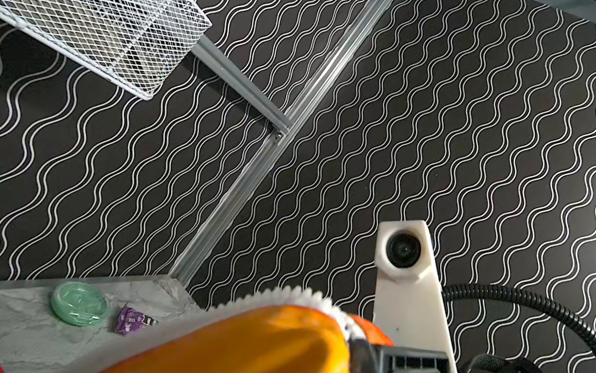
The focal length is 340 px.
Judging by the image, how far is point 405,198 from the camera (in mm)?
688

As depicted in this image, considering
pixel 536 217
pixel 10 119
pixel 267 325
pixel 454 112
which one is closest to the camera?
pixel 267 325

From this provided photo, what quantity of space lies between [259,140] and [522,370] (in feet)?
2.21

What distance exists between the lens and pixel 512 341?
559 mm

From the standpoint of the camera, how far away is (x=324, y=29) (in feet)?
2.43

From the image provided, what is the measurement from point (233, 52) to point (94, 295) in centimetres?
40.9

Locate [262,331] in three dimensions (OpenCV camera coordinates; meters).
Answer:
(-0.007, 0.031, 0.086)

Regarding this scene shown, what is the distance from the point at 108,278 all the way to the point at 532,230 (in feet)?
2.50

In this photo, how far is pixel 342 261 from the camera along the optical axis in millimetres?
726

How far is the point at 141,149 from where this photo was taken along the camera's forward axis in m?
0.60

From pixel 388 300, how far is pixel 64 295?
50.1 cm

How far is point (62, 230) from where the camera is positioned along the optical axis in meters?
0.58

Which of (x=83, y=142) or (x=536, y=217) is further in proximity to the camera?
(x=536, y=217)

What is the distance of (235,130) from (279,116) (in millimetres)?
97

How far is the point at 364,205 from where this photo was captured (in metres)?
0.73

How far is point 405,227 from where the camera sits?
208 millimetres

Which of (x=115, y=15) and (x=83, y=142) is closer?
(x=115, y=15)

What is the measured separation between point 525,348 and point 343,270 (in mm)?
347

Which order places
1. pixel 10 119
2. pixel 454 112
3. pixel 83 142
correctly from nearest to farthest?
pixel 10 119, pixel 83 142, pixel 454 112

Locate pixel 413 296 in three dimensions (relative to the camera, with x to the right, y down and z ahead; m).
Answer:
(0.071, 0.061, 0.203)

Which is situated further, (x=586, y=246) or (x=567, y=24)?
(x=567, y=24)

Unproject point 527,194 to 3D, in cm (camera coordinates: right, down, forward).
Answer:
(42.9, 1.4, 58.4)

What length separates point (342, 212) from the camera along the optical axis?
74.6 cm
